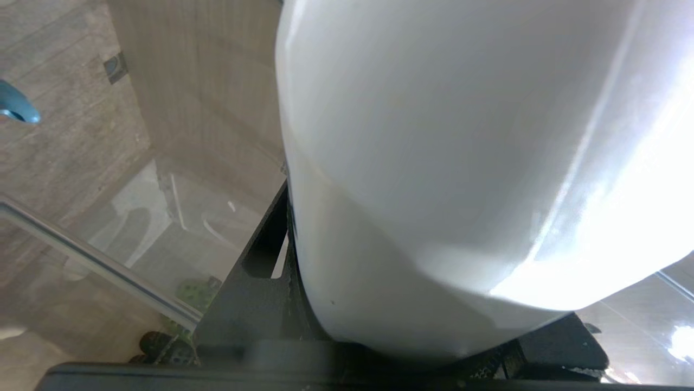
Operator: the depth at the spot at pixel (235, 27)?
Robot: 0.697 meters.
